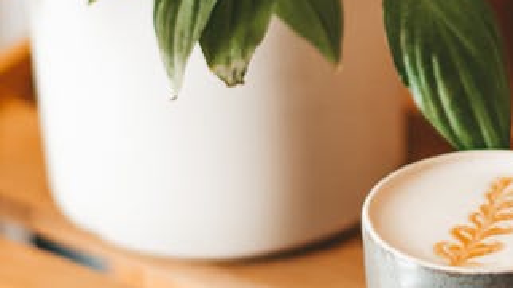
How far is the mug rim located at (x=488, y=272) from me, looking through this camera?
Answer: 73.9 cm from the camera.
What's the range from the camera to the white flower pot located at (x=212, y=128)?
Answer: Looks like 87.8 cm.
